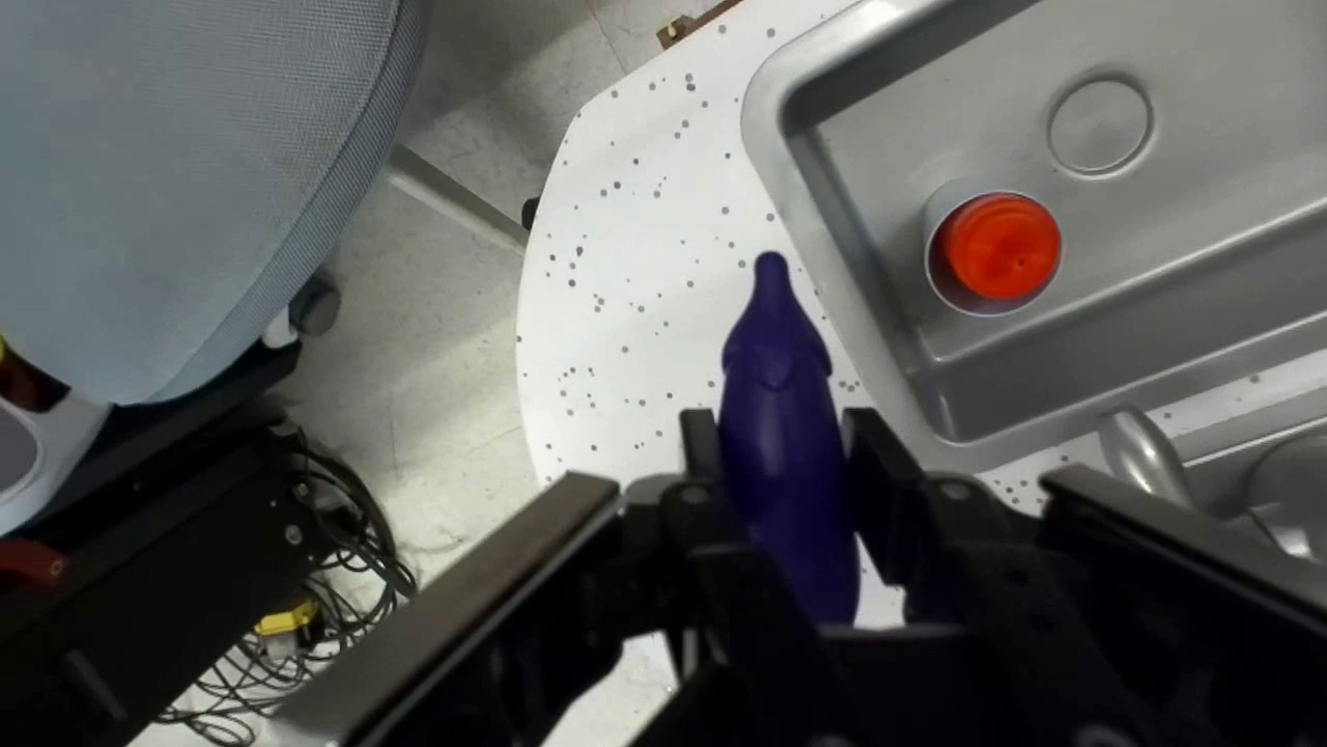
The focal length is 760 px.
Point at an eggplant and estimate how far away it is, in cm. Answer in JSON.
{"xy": [779, 435], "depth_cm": 14.9}
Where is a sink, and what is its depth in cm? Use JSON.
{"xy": [1191, 188], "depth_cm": 32.9}
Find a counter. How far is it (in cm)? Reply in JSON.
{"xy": [611, 353], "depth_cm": 33.9}
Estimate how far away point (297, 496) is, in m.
1.025
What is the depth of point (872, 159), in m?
0.350
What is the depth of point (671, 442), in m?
0.351
